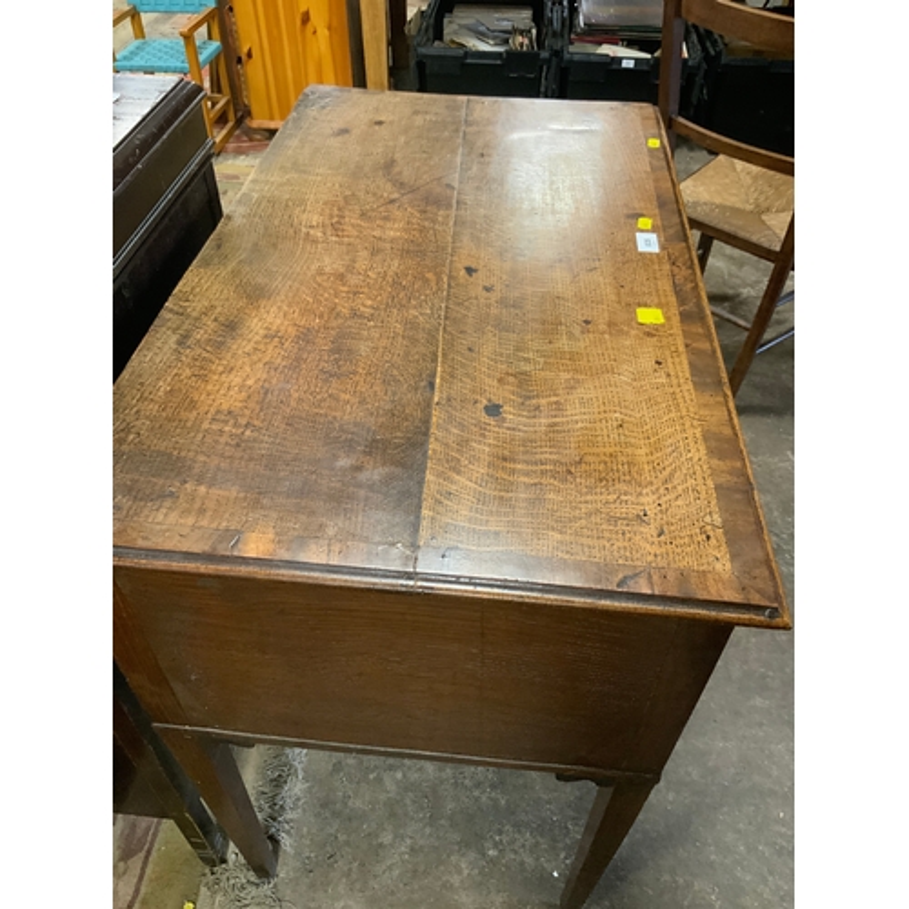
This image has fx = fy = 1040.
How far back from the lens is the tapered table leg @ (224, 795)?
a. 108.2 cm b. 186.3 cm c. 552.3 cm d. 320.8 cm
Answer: a
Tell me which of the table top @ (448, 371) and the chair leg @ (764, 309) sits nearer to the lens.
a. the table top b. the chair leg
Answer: a
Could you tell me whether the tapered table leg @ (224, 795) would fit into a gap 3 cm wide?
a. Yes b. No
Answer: b
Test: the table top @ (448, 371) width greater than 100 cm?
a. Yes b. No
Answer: b
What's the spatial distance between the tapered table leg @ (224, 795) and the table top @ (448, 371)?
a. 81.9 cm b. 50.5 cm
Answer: b
